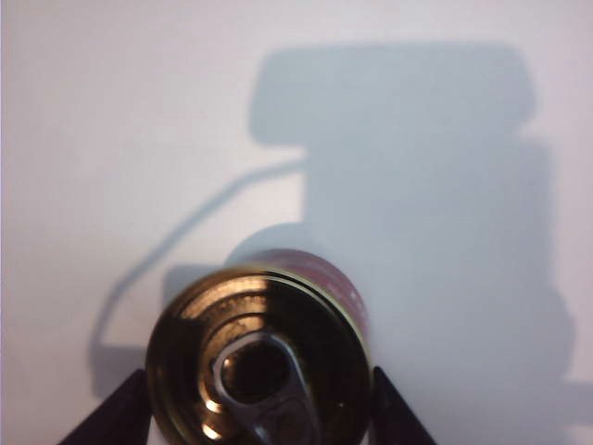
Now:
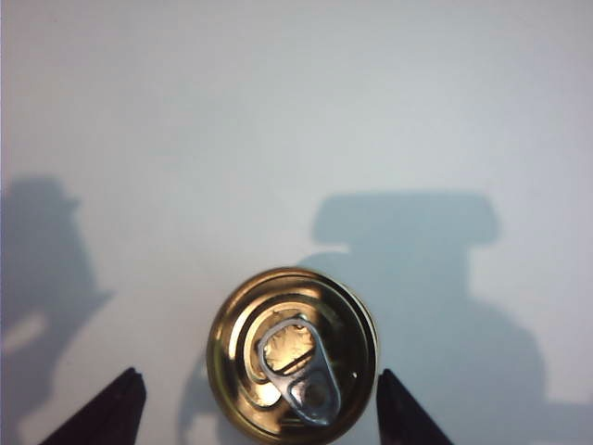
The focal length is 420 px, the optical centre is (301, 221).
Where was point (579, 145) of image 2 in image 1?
out of view
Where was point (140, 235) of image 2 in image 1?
out of view
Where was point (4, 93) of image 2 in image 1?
out of view
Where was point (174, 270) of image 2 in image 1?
out of view
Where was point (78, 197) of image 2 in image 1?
out of view
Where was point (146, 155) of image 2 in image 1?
out of view
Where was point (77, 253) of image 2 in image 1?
out of view
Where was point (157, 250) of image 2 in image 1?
out of view
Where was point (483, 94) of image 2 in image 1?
out of view
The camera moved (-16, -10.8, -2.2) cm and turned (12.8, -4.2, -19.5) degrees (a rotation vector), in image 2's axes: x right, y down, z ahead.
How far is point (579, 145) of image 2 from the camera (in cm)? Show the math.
Same point in image 1: out of view, so can't triangulate
Depth ≈ 19.4 cm
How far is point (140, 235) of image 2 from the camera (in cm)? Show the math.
Same point in image 1: out of view, so can't triangulate
Depth ≈ 23.1 cm
